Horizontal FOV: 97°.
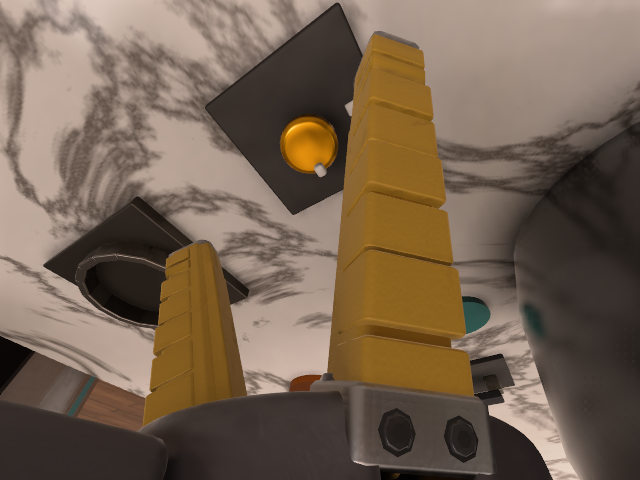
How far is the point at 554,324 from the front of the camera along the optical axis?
0.587 feet

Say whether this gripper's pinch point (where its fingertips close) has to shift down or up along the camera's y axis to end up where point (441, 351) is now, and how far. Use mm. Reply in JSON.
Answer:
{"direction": "down", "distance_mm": 25}

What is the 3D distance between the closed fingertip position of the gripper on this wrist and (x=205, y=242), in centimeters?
6.1

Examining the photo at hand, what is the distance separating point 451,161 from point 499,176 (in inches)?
1.66

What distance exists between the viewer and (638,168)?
160mm

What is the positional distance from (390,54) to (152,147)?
0.633 ft

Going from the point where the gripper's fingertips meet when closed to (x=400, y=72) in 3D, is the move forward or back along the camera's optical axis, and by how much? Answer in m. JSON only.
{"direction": "back", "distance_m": 0.065}

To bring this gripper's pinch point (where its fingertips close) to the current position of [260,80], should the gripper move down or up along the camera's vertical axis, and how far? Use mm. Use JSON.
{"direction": "up", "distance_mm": 88}

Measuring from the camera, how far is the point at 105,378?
17.99 inches

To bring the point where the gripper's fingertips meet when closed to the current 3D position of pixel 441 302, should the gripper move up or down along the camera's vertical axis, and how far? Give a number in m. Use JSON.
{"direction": "down", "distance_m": 0.018}

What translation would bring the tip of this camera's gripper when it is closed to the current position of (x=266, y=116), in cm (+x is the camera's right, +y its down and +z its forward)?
(-3.7, -7.2, 4.4)

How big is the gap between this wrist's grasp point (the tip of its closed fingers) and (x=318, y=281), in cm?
16.7

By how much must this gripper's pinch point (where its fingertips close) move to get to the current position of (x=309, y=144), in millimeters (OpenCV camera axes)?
(-9, -49, 29)

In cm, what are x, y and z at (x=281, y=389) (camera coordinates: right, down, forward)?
(-6.5, 25.1, 47.5)

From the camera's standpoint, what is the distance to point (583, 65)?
0.17 m

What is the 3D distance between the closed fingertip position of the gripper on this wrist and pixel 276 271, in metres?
0.16

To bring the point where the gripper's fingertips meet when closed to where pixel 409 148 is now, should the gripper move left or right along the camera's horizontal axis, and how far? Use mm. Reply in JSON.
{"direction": "right", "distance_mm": 17}

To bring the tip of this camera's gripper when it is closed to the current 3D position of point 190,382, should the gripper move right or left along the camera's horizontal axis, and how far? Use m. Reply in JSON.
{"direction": "left", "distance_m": 0.040}

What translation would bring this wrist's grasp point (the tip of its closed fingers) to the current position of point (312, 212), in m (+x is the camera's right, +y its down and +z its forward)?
(-0.009, -0.015, 0.102)

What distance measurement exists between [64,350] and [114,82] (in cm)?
41.0
